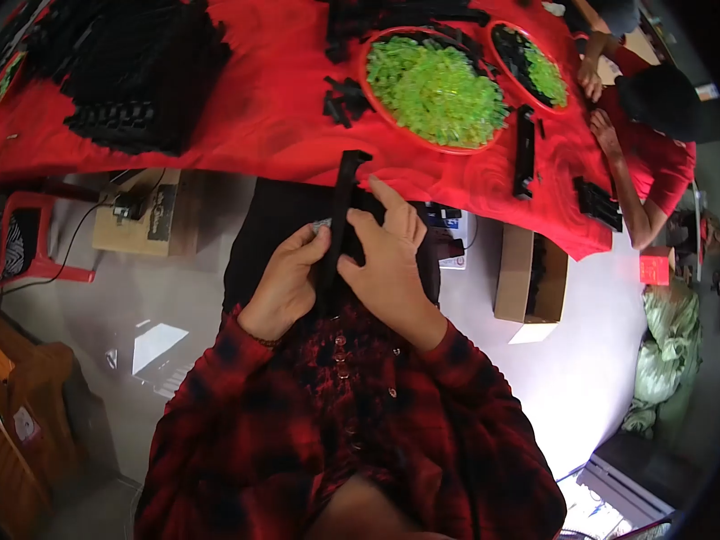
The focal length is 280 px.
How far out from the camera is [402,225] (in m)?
0.280

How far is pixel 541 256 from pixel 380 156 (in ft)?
3.183

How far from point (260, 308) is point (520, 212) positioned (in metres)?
0.449

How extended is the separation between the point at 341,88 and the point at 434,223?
0.541 meters

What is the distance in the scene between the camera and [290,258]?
0.977 ft

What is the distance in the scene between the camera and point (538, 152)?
42.8 centimetres

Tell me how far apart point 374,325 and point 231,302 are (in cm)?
26.3

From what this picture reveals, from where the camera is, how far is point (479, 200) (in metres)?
0.413

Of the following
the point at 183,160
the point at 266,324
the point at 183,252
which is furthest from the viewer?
the point at 183,252

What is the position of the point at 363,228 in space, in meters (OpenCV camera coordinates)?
(0.004, -0.042, 0.283)

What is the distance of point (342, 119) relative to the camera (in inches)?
13.98

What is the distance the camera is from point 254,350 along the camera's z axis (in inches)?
11.12

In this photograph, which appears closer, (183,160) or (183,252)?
(183,160)

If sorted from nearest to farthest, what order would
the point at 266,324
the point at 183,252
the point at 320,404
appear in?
1. the point at 320,404
2. the point at 266,324
3. the point at 183,252

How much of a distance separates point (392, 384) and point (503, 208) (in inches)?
13.63

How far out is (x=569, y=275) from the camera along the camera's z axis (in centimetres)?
87.1

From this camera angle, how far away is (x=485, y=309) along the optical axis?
3.026 feet

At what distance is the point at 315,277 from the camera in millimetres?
335

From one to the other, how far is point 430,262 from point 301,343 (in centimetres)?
26.2

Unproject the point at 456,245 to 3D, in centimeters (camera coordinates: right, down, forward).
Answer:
(29.0, -7.2, 79.0)

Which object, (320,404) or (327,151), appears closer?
(320,404)

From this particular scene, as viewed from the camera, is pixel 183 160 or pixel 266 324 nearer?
pixel 266 324

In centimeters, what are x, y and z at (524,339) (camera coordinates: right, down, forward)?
(63.9, 26.4, 91.1)
